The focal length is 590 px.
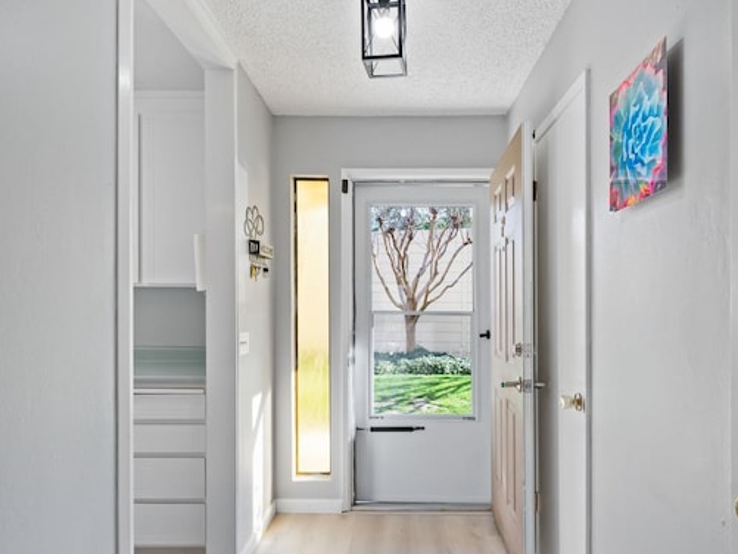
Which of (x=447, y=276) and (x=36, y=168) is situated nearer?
(x=36, y=168)

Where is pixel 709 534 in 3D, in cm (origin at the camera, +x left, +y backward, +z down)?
(-73, -120, 55)

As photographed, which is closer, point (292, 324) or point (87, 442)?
point (87, 442)

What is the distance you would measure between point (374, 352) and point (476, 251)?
0.97m

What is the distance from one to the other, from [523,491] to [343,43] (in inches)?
87.8

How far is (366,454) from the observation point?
3921mm

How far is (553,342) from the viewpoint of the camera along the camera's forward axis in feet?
8.45

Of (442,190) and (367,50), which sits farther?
(442,190)

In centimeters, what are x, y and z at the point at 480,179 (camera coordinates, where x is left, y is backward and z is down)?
(-74, -386, -64)

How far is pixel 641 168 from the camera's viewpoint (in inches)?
61.9

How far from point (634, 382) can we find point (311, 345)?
2.52m

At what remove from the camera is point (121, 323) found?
5.34 ft

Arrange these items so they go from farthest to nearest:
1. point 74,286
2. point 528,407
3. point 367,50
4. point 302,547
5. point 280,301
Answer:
1. point 280,301
2. point 302,547
3. point 528,407
4. point 367,50
5. point 74,286

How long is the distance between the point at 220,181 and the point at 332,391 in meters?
1.54

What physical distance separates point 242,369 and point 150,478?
0.74 m

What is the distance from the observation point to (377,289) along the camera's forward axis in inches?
156

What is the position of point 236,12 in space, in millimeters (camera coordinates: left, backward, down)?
(551, -2553, -1105)

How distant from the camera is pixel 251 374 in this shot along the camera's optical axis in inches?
127

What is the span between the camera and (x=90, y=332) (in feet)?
4.82

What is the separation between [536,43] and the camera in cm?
278

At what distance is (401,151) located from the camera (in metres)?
3.86

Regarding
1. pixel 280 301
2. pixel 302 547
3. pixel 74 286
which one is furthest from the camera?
pixel 280 301

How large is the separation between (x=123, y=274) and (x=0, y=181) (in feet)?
1.67
